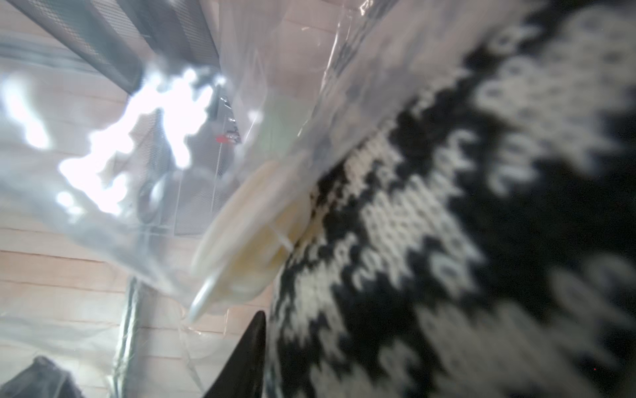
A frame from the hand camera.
straight-line distance the surface at column 252, row 374 to the surface at column 128, row 327:
0.690 metres.
estimated depth of the surface at column 252, row 374:
0.072 metres.
estimated 3D distance, the surface at column 259, row 378 to the surface at column 122, row 167:
0.662 metres.
greater camera distance (the surface at column 128, row 327, the surface at column 259, row 378):
The surface at column 128, row 327.
real distance the surface at column 90, row 277 to the surface at column 68, row 68:
0.503 metres.
the surface at column 68, row 68 depth from viewpoint:
0.571 metres.
